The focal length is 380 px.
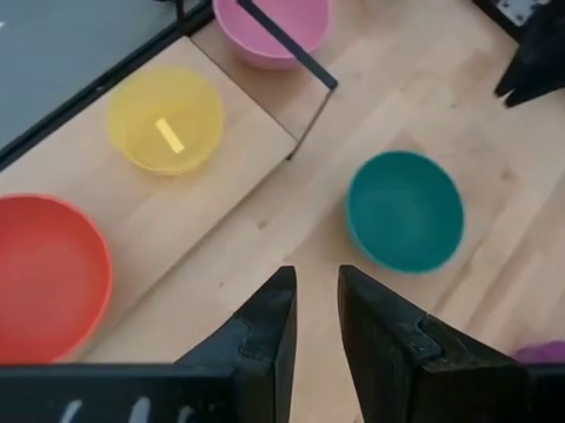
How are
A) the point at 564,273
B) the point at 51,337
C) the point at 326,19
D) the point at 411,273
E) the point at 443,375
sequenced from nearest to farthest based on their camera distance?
1. the point at 443,375
2. the point at 51,337
3. the point at 411,273
4. the point at 326,19
5. the point at 564,273

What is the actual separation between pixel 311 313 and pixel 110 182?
0.907ft

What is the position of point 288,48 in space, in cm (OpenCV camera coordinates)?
(0.6, -14.6, 34.1)

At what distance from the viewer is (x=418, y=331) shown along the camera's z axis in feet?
0.216

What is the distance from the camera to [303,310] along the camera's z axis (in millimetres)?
465

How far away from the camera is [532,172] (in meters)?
0.583

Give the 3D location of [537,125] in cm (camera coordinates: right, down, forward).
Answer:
(41.2, -14.0, 60.8)

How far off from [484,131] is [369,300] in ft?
1.976

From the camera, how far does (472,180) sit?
1.832 ft

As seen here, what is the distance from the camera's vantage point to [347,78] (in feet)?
1.835

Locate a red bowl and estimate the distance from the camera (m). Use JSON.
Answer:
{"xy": [8, 282], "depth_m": 0.355}

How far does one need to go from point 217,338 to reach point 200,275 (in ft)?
1.315

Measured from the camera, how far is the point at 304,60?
342 millimetres

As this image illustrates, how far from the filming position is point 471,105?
0.592 meters

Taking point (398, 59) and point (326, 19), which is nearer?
point (326, 19)

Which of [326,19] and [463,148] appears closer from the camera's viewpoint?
[326,19]

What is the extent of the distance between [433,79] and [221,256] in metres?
0.424

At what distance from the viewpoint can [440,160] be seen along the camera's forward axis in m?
0.557
